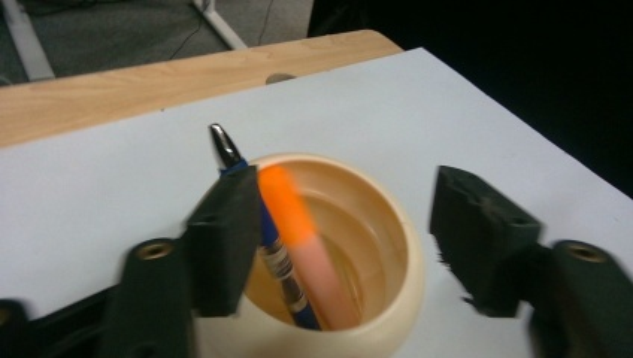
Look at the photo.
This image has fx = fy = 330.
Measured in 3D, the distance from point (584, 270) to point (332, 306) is 4.1 inches.
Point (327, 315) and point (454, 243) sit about 3.2 inches from each other.
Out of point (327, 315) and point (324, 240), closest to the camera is point (327, 315).
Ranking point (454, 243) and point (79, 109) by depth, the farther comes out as point (79, 109).
